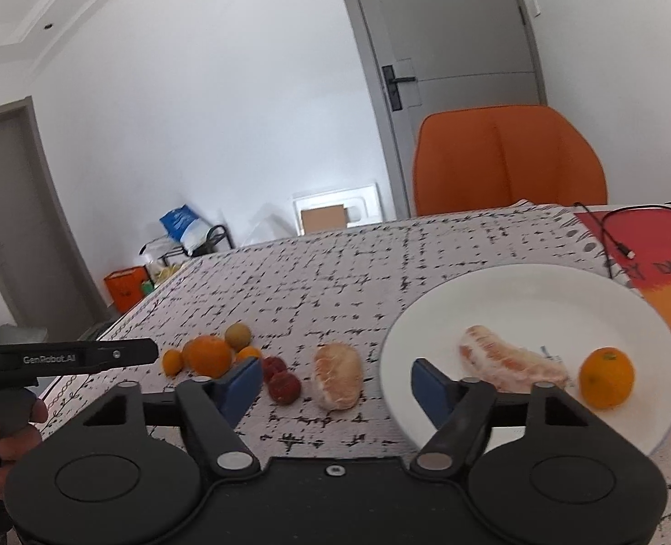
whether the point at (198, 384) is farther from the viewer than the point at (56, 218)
No.

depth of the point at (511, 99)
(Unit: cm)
134.5 cm.

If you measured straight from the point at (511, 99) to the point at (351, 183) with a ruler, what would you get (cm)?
95.5 cm.

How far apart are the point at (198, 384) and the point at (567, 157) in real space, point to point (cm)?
83.6 cm.

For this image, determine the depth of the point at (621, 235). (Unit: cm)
32.9 cm.

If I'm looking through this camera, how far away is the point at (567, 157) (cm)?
61.8 cm.

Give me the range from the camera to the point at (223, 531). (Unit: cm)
3.8 cm.

